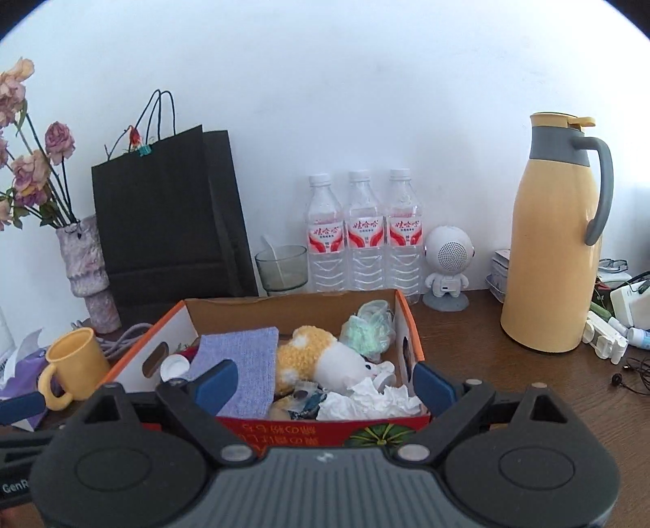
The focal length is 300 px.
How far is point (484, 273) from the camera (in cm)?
52.4
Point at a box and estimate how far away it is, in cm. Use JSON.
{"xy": [193, 318], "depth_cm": 44.6}
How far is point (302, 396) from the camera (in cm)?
28.9
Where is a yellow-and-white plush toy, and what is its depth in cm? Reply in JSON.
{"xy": [315, 356], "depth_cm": 31.6}
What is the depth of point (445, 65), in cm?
37.7
